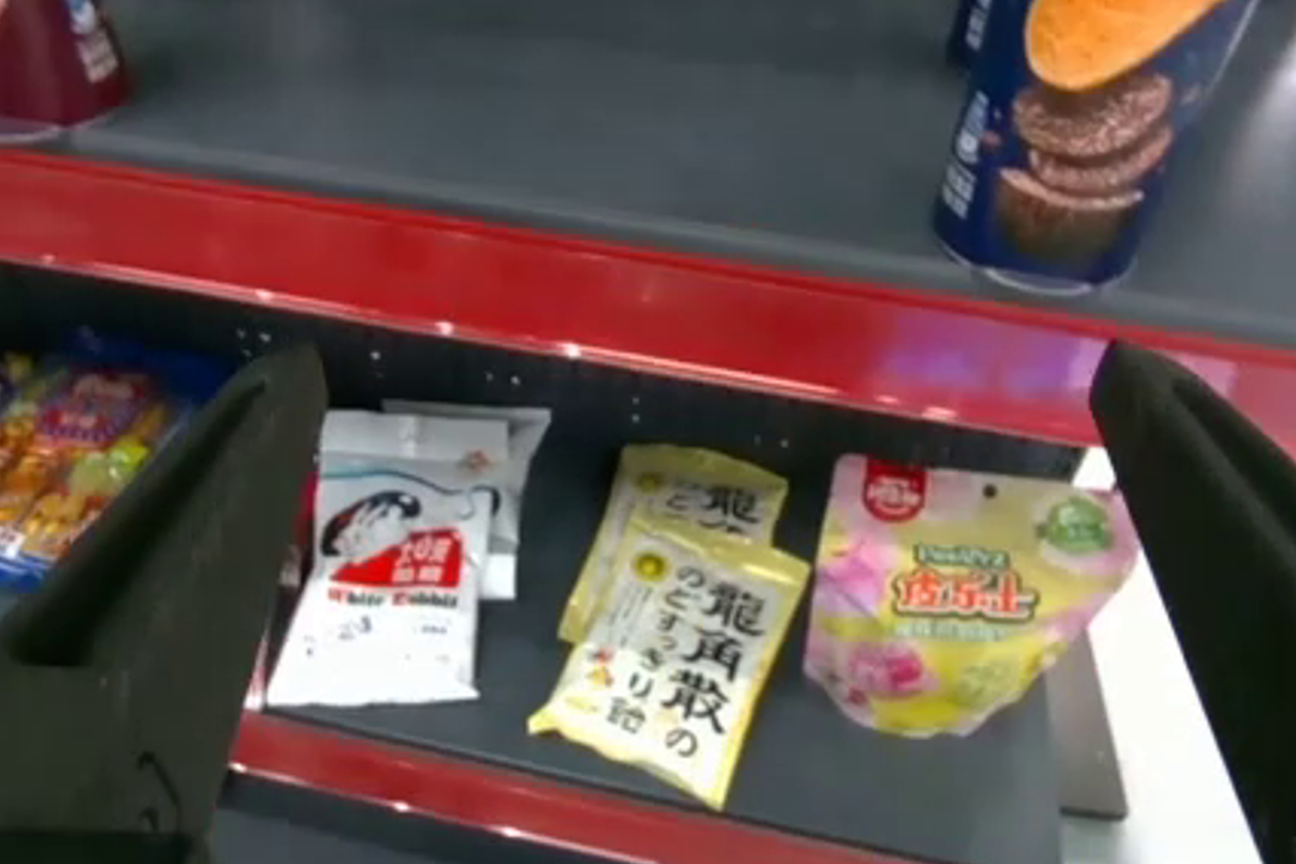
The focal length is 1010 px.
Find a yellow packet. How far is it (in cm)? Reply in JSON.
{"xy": [667, 670], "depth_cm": 67.2}
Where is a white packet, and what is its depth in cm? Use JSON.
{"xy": [375, 649], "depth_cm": 67.6}
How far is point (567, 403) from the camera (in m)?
0.822
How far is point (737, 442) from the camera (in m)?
0.806
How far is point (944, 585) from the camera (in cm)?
58.5
